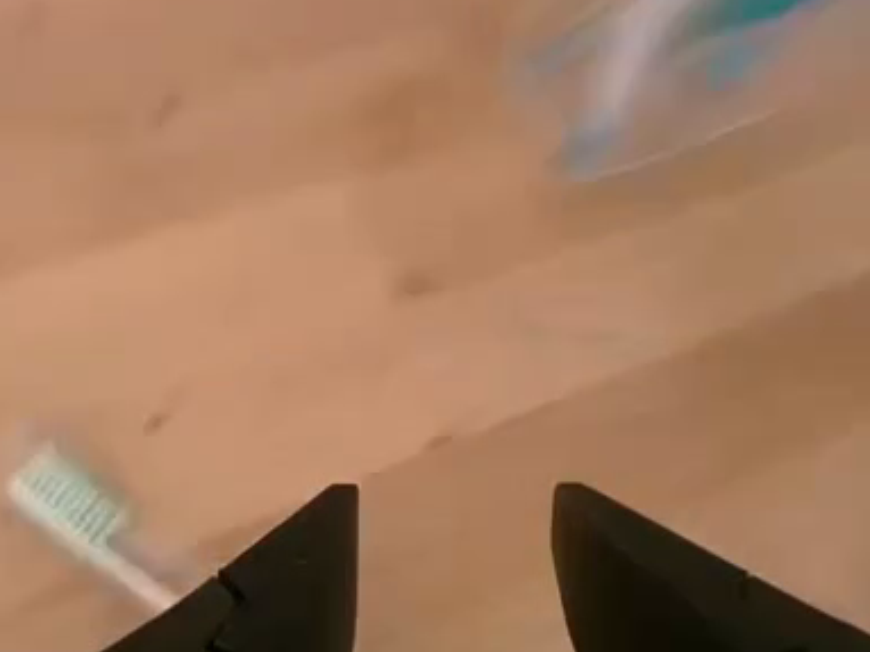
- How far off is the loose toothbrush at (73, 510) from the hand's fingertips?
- 13.2 cm.
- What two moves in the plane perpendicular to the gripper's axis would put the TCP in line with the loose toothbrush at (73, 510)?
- 9.5 cm to the left / 4.6 cm down.
